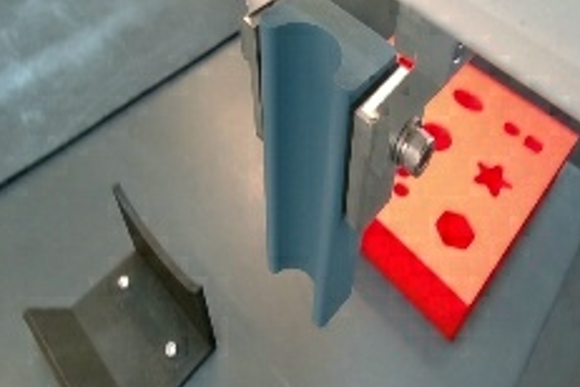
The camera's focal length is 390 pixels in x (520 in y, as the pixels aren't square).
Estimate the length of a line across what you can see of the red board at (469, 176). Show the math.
True size ≈ 23.0 cm
Edges: (399, 288), (518, 99)
Apparent size = √((518 - 399)² + (288 - 99)²) = 223 px
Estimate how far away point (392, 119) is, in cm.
10.8
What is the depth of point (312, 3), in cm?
12.2
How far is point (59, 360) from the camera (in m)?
0.305
